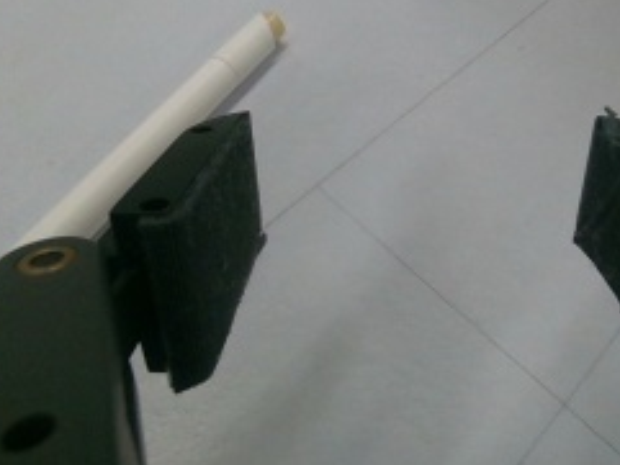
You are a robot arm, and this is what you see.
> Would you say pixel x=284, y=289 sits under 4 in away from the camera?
no
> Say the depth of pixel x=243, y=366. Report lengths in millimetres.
Pixel x=243, y=366 sits about 149 mm away.
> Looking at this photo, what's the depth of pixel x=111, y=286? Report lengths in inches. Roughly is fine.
It's roughly 3 in from the lens.
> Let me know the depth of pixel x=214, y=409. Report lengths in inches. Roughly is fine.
It's about 6 in away.
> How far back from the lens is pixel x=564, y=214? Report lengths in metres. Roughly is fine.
0.16 m.
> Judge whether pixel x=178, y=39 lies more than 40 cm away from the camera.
no
